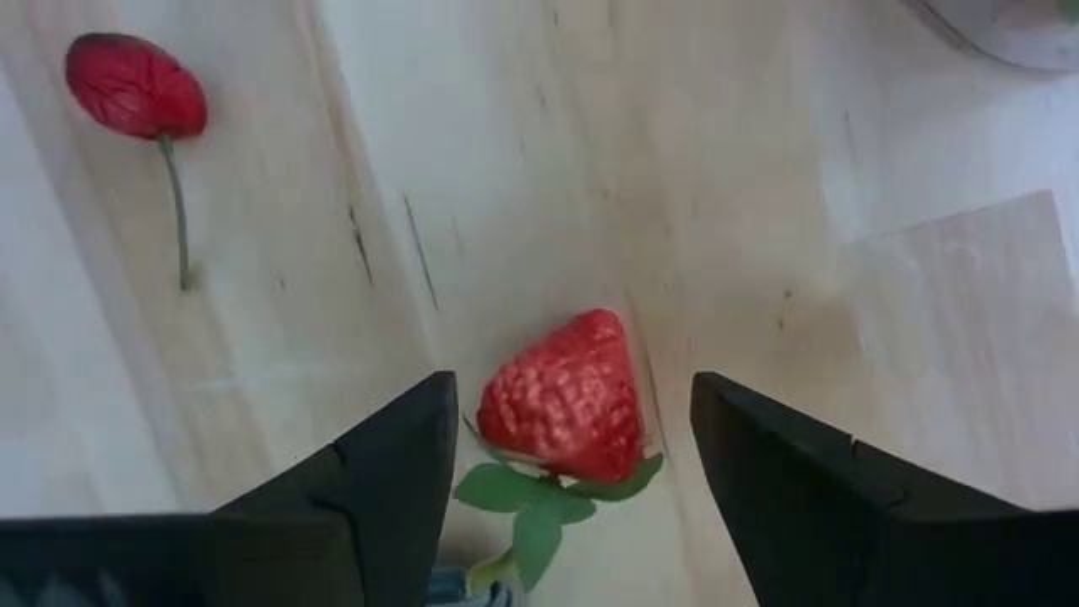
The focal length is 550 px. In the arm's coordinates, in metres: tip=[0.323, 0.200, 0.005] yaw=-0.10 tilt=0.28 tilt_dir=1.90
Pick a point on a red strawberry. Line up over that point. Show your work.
Red strawberry: at (560, 407)
Going straight down, the gripper lands at: (590, 392)
Offset right in the image ≈ -0.005 m
Offset up in the image ≈ 0.001 m
Image right, in the arm's axes = (cos(yaw), sin(yaw)) = (cos(-0.10), sin(-0.10)) = (0.995, -0.100)
Image up, in the arm's axes = (-sin(yaw), cos(yaw)) = (0.100, 0.995)
Move = offset right × image right + offset up × image up = -0.005 × (0.995, -0.100) + 0.001 × (0.100, 0.995) = (-0.005, 0.001) m
Goal = tip + move = (0.323, 0.200) + (-0.005, 0.001) = (0.318, 0.201) m
Distance to move = √((-0.005)² + 0.001²) = 0.005 m
Lined up before moving (within 0.02 m)? 0.005 < 0.02, so yes
